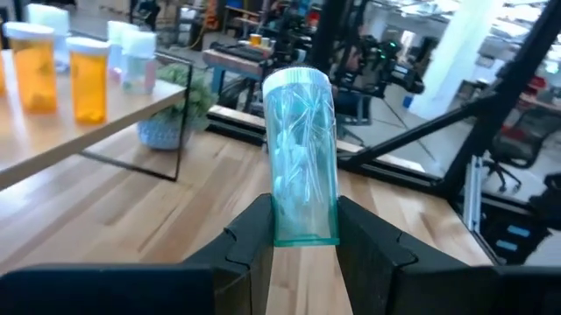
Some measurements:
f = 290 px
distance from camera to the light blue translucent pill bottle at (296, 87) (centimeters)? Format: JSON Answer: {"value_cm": 11.1}
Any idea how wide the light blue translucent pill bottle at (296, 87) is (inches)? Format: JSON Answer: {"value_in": 1.0}
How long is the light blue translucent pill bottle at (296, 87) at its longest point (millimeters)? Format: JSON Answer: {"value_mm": 68}
